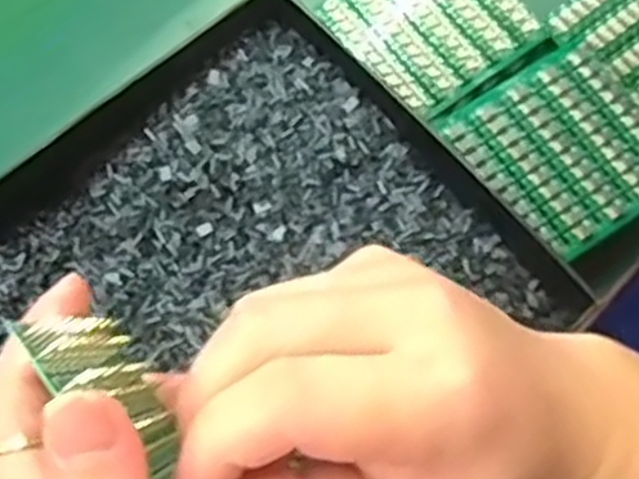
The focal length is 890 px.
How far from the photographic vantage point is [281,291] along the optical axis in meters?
0.244

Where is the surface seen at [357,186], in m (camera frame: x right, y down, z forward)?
(0.015, -0.021, 0.357)

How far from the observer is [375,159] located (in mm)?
358

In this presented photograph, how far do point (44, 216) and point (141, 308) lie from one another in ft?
0.176

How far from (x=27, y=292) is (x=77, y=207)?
3.9cm

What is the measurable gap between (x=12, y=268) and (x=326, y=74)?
0.485 ft

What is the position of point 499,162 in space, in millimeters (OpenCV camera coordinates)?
(80, -34, 400)

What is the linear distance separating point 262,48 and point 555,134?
5.49 inches

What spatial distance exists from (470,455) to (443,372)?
0.078 ft

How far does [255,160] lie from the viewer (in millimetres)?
361

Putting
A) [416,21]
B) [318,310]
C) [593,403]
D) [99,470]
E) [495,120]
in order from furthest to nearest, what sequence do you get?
1. [416,21]
2. [495,120]
3. [593,403]
4. [318,310]
5. [99,470]

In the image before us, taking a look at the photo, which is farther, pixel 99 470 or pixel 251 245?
pixel 251 245

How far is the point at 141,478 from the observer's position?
8.46 inches

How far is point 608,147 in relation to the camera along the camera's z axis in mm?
406

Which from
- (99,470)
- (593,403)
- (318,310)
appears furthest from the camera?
(593,403)

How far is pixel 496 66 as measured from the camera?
0.442m

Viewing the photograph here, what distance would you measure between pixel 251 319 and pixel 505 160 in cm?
20.6

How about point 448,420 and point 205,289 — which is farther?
point 205,289

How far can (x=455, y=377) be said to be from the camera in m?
0.221

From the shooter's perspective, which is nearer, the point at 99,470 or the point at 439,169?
the point at 99,470

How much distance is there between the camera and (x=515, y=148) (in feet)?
1.319

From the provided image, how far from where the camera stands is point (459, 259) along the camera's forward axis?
1.145 feet

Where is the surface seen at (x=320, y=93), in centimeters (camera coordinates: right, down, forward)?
(0.0, -5.9, 36.0)
